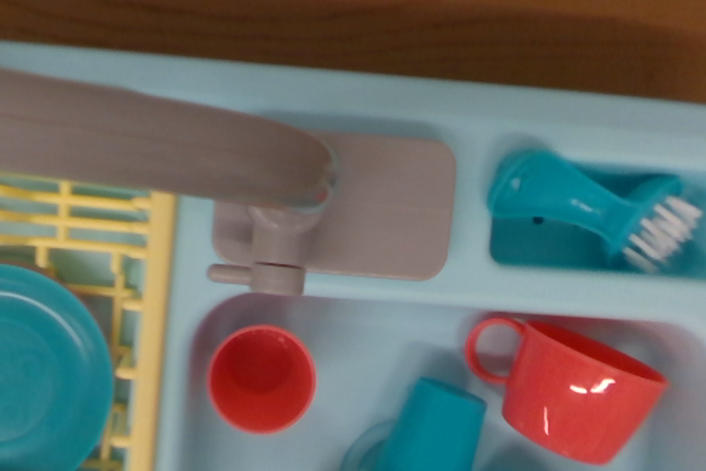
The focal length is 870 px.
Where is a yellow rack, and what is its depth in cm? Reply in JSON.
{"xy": [104, 240], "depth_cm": 35.3}
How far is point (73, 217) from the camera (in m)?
0.351
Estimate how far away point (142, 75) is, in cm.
31.9
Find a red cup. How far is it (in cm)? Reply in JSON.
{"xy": [580, 395], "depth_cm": 33.8}
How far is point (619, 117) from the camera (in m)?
0.321
